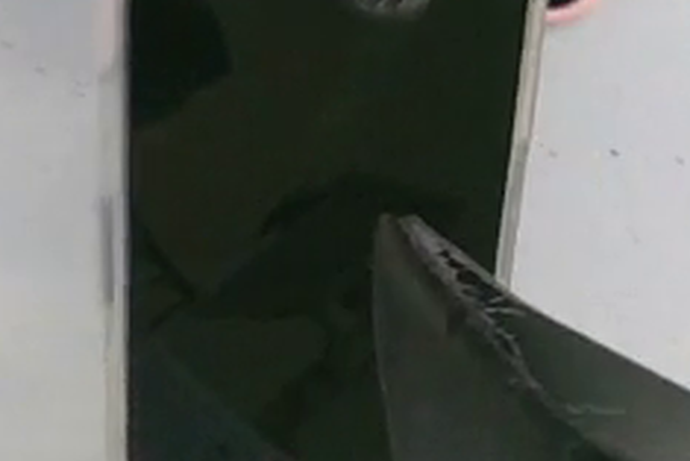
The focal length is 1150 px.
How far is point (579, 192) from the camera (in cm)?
32.0
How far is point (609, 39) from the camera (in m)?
0.32
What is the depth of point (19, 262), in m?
0.38
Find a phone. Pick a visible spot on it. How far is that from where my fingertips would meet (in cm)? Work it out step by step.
Where the fingertips would meet: at (163, 242), depth ≈ 14.9 cm
Phone: at (280, 118), depth ≈ 18.5 cm
Ahead = object depth − fingertip depth = 18.5 − 14.9 = 3.6 cm
Right of the fingertips ≈ 1.8 cm
Down from the fingertips ≈ -1.6 cm
Straight-line distance = √(ahead² + right² + down²) = √(3.6² + 1.8² + (-1.6)²) = 4.3 cm
